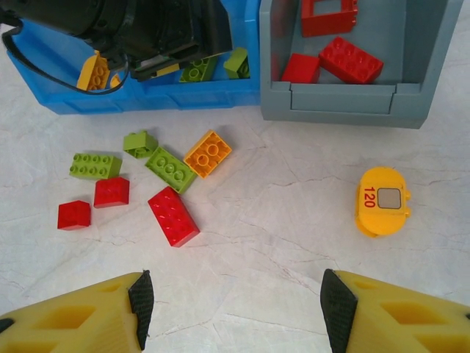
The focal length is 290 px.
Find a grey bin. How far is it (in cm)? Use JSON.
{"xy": [345, 99], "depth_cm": 26.9}
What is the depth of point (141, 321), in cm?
8.4
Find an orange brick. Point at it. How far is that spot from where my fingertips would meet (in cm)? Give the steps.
Where the fingertips would meet: pixel (236, 286), depth ≈ 9.3 cm
Orange brick: pixel (208, 153), depth ≈ 32.6 cm
Forward = object depth − fingertip depth = 32.6 − 9.3 = 23.3 cm
Right of the fingertips ≈ -2.8 cm
Down from the fingertips ≈ -6.2 cm
Straight-line distance = √(forward² + right² + down²) = √(23.3² + (-2.8)² + (-6.2)²) = 24.3 cm
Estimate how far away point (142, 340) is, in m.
0.086
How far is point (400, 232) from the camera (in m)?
0.275
